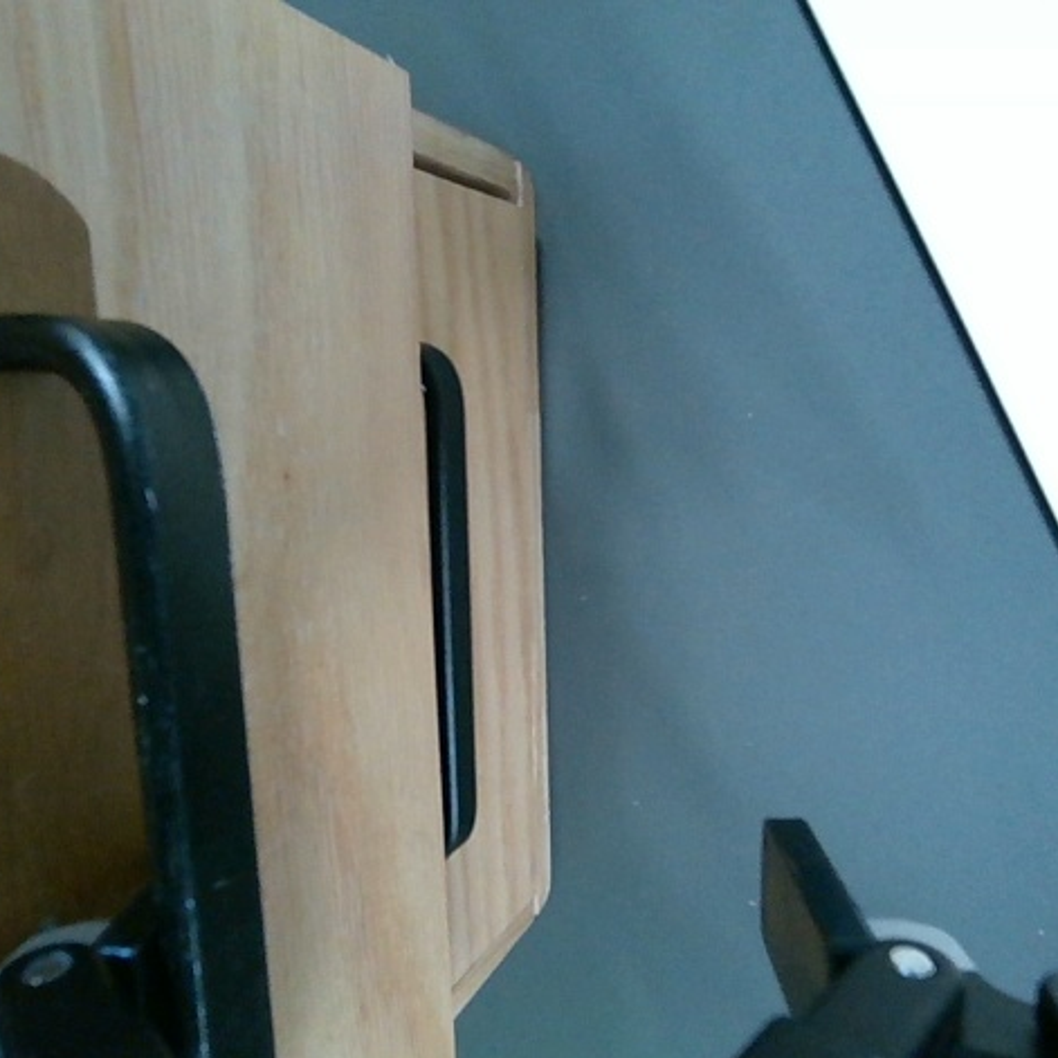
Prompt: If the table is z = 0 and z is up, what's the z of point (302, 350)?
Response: approximately 213 millimeters

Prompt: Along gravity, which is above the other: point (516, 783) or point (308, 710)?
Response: point (308, 710)

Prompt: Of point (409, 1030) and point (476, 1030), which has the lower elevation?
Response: point (476, 1030)

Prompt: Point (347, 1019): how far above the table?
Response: approximately 233 millimeters

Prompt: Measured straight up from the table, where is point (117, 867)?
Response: approximately 271 millimeters

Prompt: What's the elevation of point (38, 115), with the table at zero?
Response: approximately 259 millimeters

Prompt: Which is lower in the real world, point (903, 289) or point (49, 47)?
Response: point (903, 289)

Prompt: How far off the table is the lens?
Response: approximately 351 millimeters

